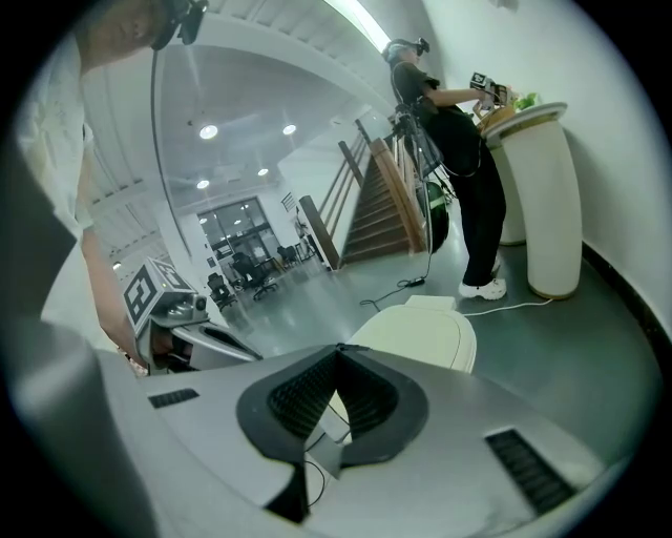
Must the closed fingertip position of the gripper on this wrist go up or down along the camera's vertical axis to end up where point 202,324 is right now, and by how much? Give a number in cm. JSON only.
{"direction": "down", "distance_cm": 2.4}

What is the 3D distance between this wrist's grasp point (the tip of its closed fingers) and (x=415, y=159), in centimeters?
89.5

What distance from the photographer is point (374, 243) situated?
7.898 ft

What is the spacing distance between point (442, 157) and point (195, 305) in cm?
97.1

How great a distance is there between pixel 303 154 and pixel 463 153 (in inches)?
124.26

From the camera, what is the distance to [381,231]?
235.0cm

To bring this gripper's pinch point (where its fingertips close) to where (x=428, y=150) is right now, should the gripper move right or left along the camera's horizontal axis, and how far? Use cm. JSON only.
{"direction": "right", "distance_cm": 45.5}

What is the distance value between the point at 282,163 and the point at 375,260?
91.10 inches

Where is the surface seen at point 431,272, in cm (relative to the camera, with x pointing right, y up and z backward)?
(81.3, -6.1, -120.9)

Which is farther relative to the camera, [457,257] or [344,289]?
[344,289]

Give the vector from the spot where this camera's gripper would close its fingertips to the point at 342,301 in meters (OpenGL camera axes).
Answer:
(0.088, -0.309, -1.461)

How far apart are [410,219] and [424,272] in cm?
67.4

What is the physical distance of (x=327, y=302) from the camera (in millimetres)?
1747

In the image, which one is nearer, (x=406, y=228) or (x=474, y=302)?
(x=474, y=302)

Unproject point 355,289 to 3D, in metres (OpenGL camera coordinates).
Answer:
(0.222, -0.260, -1.672)

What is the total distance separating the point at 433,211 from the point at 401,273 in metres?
0.847

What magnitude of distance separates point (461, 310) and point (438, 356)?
2.459 feet

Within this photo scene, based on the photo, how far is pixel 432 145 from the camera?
56.3 centimetres

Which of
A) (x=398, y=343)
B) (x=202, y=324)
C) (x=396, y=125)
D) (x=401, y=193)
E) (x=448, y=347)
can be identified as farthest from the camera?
(x=401, y=193)

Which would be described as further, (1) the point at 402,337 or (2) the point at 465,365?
(1) the point at 402,337

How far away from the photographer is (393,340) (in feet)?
0.842

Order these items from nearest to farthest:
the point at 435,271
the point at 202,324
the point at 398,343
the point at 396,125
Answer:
the point at 202,324
the point at 398,343
the point at 396,125
the point at 435,271

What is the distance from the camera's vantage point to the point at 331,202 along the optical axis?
118.91 inches

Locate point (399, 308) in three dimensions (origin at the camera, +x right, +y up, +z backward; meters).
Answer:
(0.147, -0.098, -0.336)

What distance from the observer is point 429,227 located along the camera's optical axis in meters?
0.739

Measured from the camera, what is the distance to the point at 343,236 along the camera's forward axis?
3.037m

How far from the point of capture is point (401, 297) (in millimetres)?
1110
